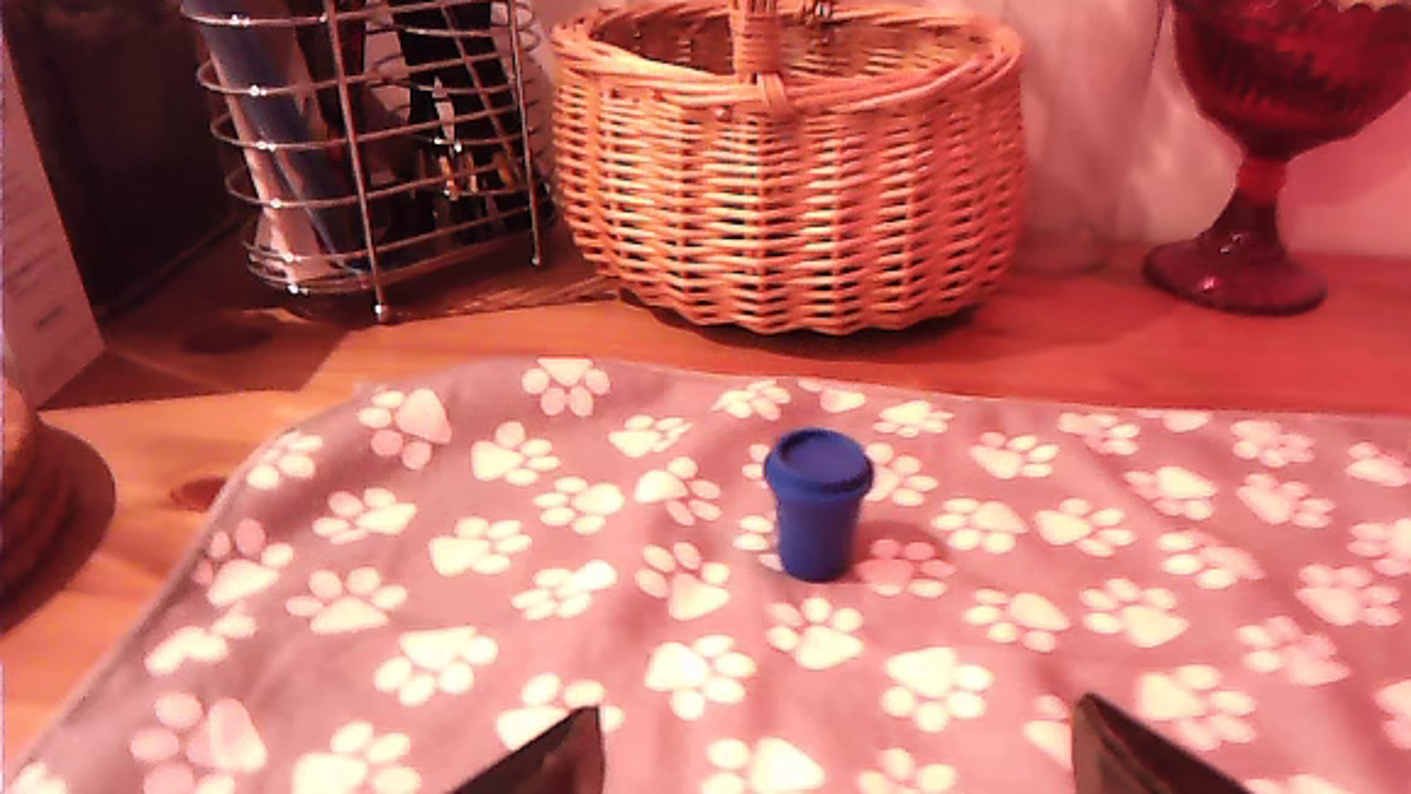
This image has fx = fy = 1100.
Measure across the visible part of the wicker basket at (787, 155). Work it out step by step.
Physical size: about 20.9 cm
Edge pixels: (555, 116), (1021, 116)
Size in the image = 1021 - 555 = 466 px
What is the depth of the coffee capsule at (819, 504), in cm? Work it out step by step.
Physical size: about 5.1 cm
Edge pixels: (819, 428), (819, 582)
Size in the image = 582 - 428 = 154 px
Depth = focal length * physical size / size in the image = 1100 * 5.1 / 154 = 36.4 cm
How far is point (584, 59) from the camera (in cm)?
46.8
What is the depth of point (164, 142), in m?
0.55
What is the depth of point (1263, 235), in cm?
57.0
